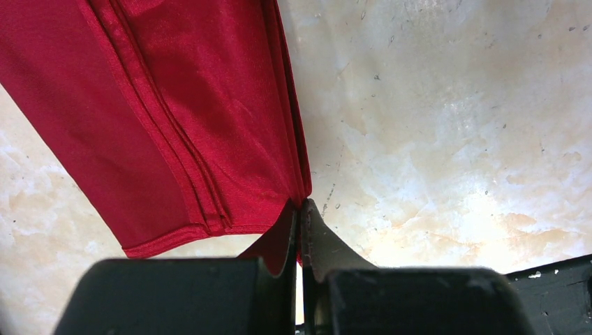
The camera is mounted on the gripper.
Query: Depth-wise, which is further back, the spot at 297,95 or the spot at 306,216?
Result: Looks like the spot at 297,95.
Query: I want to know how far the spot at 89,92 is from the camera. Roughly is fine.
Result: Roughly 160 millimeters from the viewpoint.
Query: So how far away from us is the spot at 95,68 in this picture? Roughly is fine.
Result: Close to 155 millimeters.
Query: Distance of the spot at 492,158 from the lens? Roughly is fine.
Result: 164 millimeters, roughly.
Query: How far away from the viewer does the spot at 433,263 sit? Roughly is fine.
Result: It's roughly 200 millimeters from the lens.
